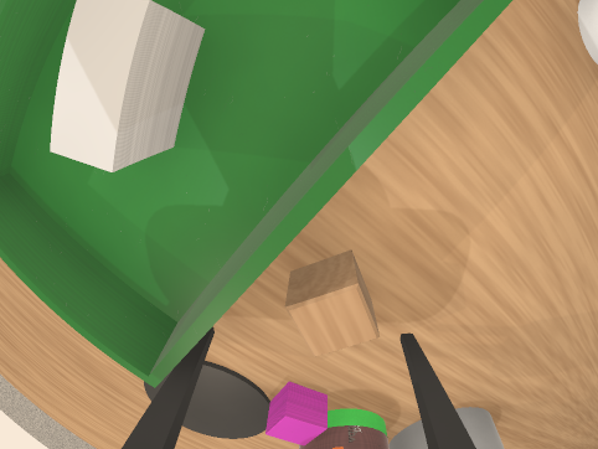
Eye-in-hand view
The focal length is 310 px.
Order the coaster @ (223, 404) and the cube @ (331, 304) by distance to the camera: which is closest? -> the cube
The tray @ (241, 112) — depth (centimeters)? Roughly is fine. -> roughly 12 cm
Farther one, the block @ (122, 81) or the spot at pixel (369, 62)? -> the spot at pixel (369, 62)
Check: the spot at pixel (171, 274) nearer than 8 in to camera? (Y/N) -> Y
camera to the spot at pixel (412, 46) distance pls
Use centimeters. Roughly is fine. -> roughly 11 cm
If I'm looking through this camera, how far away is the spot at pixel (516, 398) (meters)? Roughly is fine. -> roughly 0.19 m
